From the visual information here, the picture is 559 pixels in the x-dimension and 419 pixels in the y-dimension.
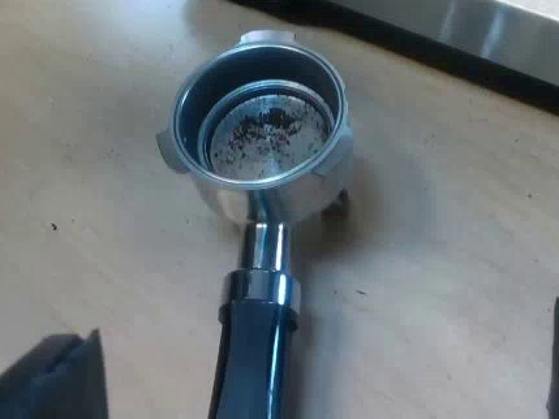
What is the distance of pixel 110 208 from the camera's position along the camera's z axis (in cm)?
33.3

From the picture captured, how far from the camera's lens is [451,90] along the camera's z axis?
1.116ft

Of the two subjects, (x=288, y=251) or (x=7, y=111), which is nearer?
(x=288, y=251)

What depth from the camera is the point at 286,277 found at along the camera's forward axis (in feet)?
0.854

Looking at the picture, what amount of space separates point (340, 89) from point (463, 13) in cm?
7.8

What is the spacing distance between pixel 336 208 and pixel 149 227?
0.076 metres

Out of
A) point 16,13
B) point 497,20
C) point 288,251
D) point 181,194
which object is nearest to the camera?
point 288,251

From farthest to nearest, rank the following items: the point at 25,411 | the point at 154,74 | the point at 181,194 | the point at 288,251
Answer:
the point at 154,74, the point at 181,194, the point at 288,251, the point at 25,411

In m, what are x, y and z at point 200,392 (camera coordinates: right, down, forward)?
(-0.027, 0.063, 0.278)

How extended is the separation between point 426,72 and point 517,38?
0.190 feet

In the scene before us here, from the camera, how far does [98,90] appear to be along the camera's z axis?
37.6 centimetres

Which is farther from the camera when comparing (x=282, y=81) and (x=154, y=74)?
(x=154, y=74)

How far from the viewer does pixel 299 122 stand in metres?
0.279

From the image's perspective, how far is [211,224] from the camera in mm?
319

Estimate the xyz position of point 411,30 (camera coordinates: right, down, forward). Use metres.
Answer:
(0.054, -0.074, 0.326)

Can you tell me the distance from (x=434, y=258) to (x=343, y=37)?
129 mm

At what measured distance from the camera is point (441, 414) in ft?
0.849

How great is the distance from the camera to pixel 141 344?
11.52 inches

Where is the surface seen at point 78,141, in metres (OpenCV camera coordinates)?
(-0.089, -0.030, 0.358)

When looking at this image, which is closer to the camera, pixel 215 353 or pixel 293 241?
pixel 215 353

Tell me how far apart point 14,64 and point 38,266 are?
4.91 inches

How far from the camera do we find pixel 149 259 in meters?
0.314

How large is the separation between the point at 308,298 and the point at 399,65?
12.3 cm
